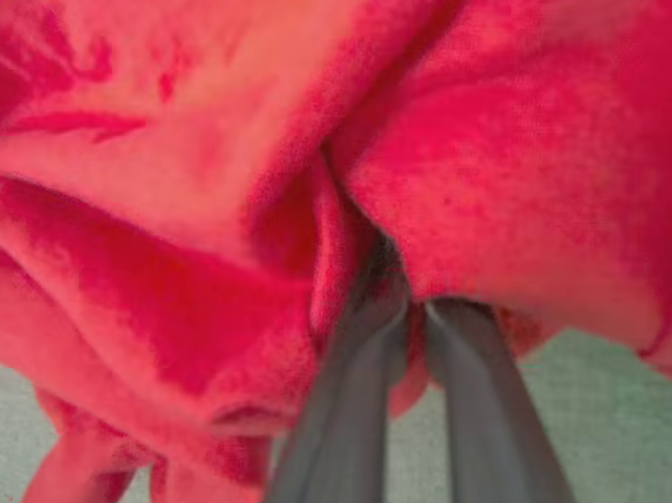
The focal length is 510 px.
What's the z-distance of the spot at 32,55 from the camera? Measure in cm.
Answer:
14.9 centimeters.
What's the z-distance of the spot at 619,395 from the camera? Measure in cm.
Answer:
12.0 centimeters.
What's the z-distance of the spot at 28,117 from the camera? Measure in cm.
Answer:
15.9 centimeters.
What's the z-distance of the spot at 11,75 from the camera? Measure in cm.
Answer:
15.1 centimeters.
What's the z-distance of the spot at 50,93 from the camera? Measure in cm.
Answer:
15.7 centimeters.
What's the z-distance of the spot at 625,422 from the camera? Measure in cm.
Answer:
12.1 centimeters.
